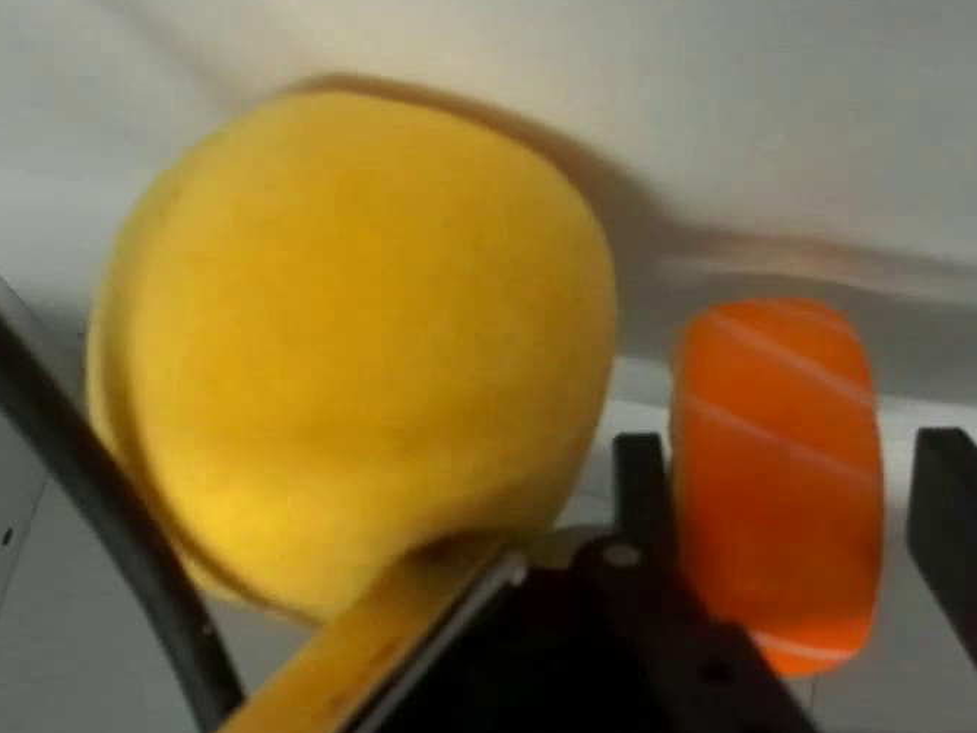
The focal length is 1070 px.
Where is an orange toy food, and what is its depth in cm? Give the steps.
Pixel: (773, 396)
Opposite edges: (762, 299), (795, 674)
Apparent size = sqrt((795 - 762)**2 + (674 - 299)**2) = 376 px
True size ~ 5.5 cm
Distance from the camera = focal length * true size / apparent size = 1070 * 5.5 / 376 = 15.7 cm
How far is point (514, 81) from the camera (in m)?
0.12
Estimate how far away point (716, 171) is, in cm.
13.3
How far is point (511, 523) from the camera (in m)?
0.13
